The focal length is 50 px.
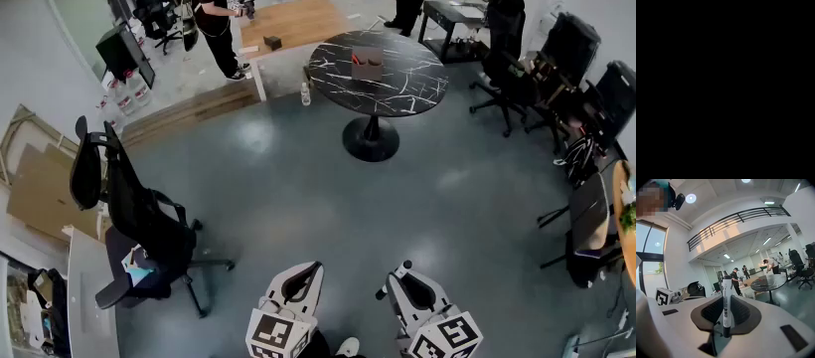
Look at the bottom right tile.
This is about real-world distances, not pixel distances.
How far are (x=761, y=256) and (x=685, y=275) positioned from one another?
7421 mm

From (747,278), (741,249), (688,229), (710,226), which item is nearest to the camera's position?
(710,226)

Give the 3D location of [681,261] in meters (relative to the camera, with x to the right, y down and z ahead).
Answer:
(-2.196, -0.357, 2.187)

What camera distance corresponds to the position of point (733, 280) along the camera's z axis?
9.166 feet

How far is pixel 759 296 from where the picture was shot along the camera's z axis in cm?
168.0

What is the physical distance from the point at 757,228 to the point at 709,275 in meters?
4.29

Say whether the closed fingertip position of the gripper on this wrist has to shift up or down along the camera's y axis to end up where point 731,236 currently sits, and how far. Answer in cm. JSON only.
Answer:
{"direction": "up", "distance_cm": 128.8}

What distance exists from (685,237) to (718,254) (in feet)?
8.39

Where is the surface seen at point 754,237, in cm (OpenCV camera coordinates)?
(177.5, -192.6, 275.4)

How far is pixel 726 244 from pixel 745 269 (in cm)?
334.8

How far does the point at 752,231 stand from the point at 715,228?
5.718 ft

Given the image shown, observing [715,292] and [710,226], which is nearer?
[710,226]

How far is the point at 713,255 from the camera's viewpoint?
11.960ft

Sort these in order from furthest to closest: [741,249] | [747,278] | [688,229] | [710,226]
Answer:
[747,278] → [741,249] → [688,229] → [710,226]

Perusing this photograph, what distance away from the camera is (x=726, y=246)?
279.9 cm

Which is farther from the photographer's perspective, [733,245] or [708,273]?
[708,273]

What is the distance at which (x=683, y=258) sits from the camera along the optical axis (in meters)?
2.33

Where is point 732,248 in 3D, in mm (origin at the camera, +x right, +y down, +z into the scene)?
(494, -1422, 3512)

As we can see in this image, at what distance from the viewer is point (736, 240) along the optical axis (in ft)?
8.52

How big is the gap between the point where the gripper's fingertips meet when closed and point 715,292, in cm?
390.6

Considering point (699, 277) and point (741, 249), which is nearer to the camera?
point (699, 277)

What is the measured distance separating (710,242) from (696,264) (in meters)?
1.75

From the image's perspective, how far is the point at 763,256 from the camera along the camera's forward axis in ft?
18.18

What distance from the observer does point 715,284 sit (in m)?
3.75

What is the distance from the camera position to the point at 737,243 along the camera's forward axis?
3.05m

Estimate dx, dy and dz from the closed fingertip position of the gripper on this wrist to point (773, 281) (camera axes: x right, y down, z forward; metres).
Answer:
(0.986, 0.213, 0.720)

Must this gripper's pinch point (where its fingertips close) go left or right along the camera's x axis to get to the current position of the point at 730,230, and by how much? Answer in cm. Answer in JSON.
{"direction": "right", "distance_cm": 21.5}
